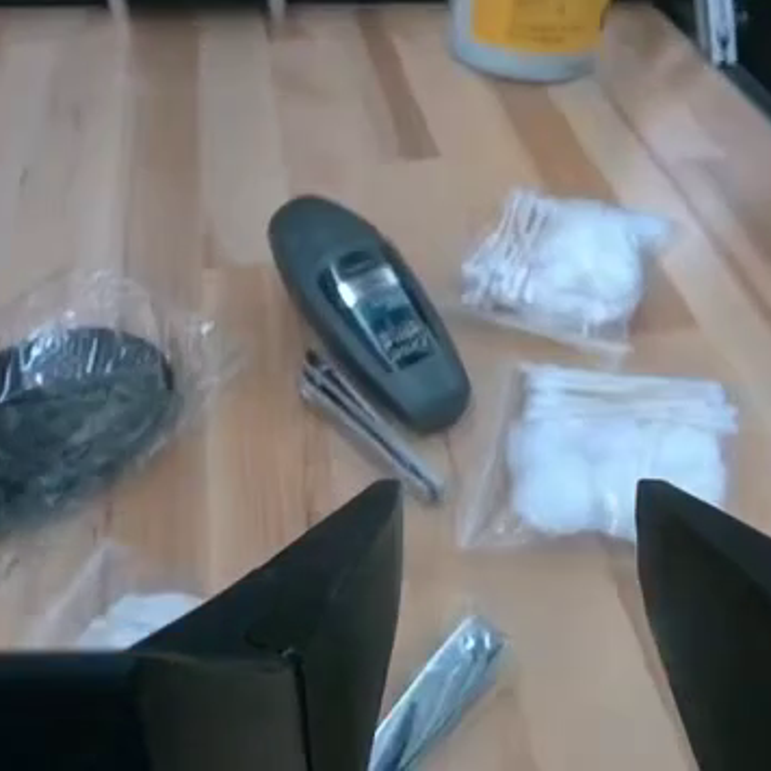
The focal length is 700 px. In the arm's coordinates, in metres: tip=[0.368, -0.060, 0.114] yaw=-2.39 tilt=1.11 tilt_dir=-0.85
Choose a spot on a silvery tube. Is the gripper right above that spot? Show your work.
Silvery tube: pixel (429, 689)
Spot straight below the gripper: (475, 754)
Error right in the image ≈ -0.014 m
Error up in the image ≈ 0.017 m
Image right, in the arm's axes = (cos(yaw), sin(yaw)) = (cos(-2.39), sin(-2.39)) = (-0.731, -0.683)
Image up, in the arm's axes = (-sin(yaw), cos(yaw)) = (0.683, -0.731)
Move = error right × image right + error up × image up = -0.014 × (-0.731, -0.683) + 0.017 × (0.683, -0.731) = (0.022, -0.003) m
New position = tip + move = (0.368, -0.060) + (0.022, -0.003) = (0.390, -0.063) m
Distance to move = √(0.022² + (-0.003)²) = 0.022 m
Lined up (within 0.02 m)? 0.022 ≥ 0.02, so no
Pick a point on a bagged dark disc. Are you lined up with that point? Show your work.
Bagged dark disc: pixel (31, 414)
Spot straight below the gripper: (475, 754)
Error right in the image ≈ -0.162 m
Error up in the image ≈ 0.106 m
Image right, in the arm's axes = (cos(yaw), sin(yaw)) = (cos(-2.39), sin(-2.39)) = (-0.731, -0.683)
Image up, in the arm's axes = (-sin(yaw), cos(yaw)) = (0.683, -0.731)
Move = error right × image right + error up × image up = -0.162 × (-0.731, -0.683) + 0.106 × (0.683, -0.731) = (0.191, 0.033) m
New position = tip + move = (0.368, -0.060) + (0.191, 0.033) = (0.559, -0.027) m
Distance to move = √(0.191² + 0.033²) = 0.194 m
Lined up (within 0.02 m)? 0.194 ≥ 0.02, so no
